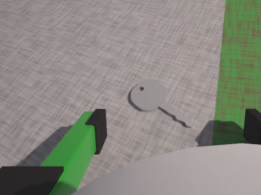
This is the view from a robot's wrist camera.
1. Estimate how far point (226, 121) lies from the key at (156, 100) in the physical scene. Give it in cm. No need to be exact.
The segment joining the key at (156, 100) and point (226, 121) has a length of 5cm.
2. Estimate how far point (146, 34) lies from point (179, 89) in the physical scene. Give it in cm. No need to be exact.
The segment joining point (179, 89) and point (146, 34) has a length of 7cm.
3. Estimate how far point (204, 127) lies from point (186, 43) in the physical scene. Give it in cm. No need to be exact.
The segment joining point (186, 43) and point (204, 127) has a length of 8cm.
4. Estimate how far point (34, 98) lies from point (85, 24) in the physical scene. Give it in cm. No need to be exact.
The segment joining point (85, 24) and point (34, 98) has a length of 9cm.
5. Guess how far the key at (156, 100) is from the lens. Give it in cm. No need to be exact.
The key at (156, 100) has a depth from the camera of 17cm.
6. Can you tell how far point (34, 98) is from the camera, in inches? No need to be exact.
The distance between the lens and point (34, 98) is 8in.
